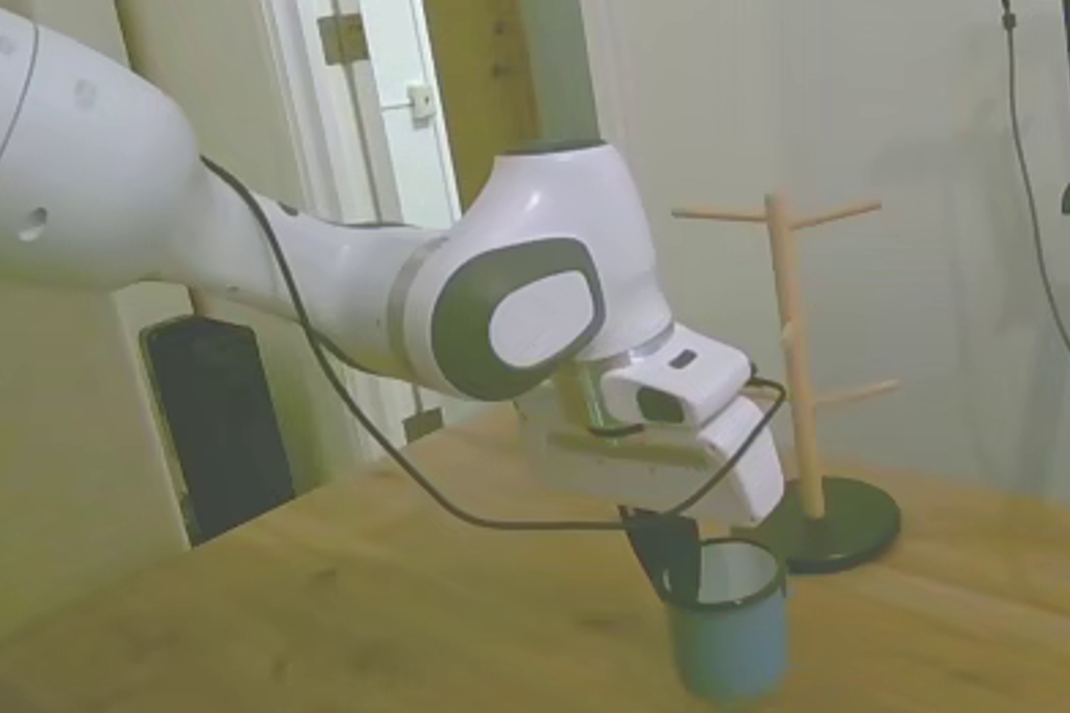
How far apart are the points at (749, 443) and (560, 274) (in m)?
0.16
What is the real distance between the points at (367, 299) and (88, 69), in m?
0.21
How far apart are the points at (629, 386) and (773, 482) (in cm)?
11.0
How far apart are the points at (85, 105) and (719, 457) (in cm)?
38.5
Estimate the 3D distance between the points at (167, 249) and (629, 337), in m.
0.27
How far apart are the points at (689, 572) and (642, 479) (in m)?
0.09
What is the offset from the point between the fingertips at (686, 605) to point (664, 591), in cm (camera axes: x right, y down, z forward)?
-1.5, -1.3, -1.1
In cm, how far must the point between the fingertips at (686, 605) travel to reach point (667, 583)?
2.8
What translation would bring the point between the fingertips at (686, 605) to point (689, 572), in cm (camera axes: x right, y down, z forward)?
0.2, -2.9, -2.1
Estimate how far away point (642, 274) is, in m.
0.66
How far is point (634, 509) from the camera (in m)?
0.74
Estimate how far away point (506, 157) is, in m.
0.64
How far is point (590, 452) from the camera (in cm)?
72.8
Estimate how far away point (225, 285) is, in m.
0.60
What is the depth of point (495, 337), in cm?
57.8
